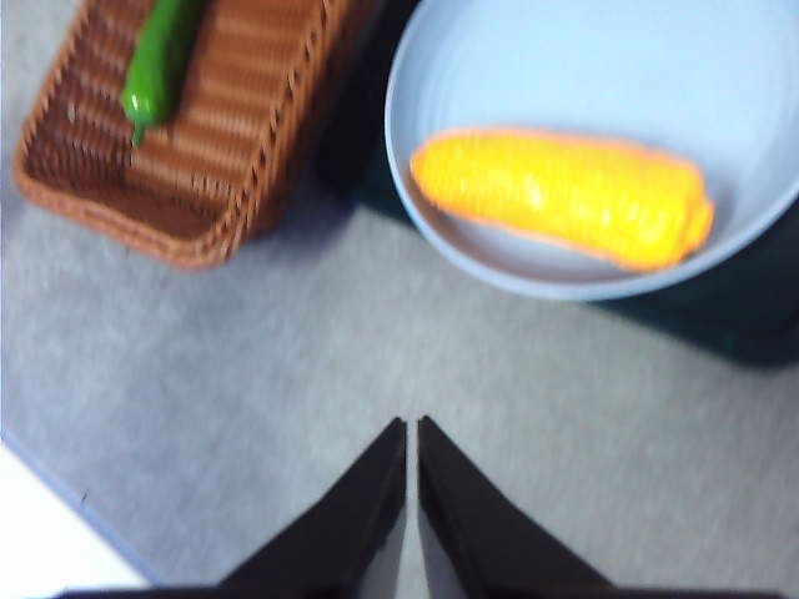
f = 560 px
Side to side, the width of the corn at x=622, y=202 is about 45 millimeters.
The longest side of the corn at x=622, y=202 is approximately 129 millimeters.
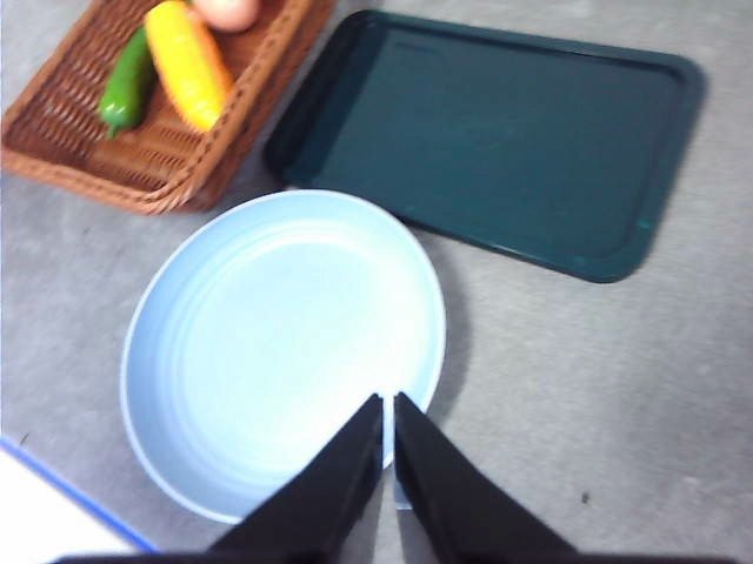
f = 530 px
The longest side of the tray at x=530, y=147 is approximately 268 millimeters.
